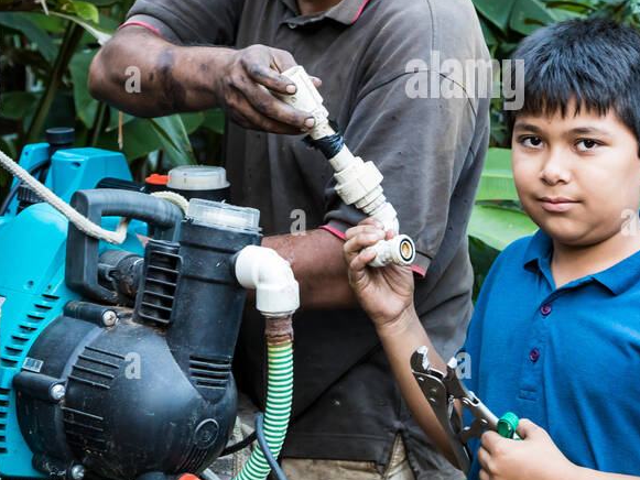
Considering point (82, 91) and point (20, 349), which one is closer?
point (20, 349)

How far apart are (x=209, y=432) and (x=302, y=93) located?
0.52 metres

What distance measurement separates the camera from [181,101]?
7.01 feet

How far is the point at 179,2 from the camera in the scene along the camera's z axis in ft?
7.63

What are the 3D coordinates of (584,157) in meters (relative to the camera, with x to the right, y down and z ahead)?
(0.35, -0.11, 1.74)

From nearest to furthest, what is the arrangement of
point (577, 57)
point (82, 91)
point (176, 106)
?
1. point (577, 57)
2. point (176, 106)
3. point (82, 91)

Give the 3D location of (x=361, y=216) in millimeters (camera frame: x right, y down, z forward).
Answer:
(61, -35, 1928)

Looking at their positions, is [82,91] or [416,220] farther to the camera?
[82,91]

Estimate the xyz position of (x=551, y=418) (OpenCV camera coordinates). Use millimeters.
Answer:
(302, 234, 1727)

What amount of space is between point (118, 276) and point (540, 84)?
723 millimetres

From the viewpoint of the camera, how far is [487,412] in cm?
161

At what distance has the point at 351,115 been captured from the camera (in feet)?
6.85

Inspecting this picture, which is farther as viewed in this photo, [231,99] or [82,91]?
[82,91]

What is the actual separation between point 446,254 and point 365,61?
1.17 feet

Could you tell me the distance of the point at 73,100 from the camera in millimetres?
3544

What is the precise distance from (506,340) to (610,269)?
0.18 metres

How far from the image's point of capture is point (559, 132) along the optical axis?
1756 mm

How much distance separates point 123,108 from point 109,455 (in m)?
0.59

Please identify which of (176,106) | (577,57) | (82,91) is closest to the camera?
(577,57)

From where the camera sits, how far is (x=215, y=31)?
2369 mm

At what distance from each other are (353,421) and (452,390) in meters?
0.60

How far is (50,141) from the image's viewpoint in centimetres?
247

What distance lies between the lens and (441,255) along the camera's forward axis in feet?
7.18
